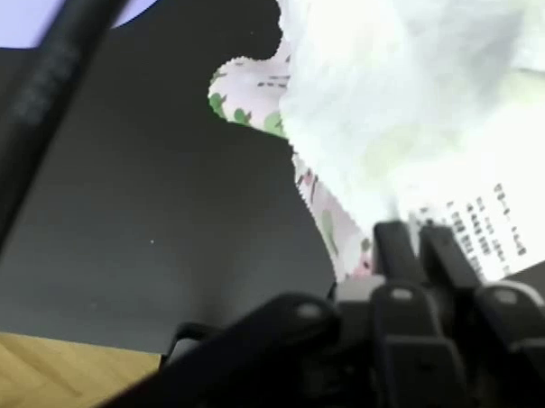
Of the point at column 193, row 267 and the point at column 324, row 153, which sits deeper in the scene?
The point at column 193, row 267.
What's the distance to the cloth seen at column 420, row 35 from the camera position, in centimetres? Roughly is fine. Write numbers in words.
Eighteen centimetres.
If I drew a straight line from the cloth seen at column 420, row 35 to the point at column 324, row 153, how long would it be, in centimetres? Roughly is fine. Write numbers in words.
Four centimetres.
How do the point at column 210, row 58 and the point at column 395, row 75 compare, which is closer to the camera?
The point at column 395, row 75.
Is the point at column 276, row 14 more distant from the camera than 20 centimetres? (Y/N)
Y.
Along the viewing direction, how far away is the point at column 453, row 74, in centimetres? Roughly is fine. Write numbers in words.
Seventeen centimetres.
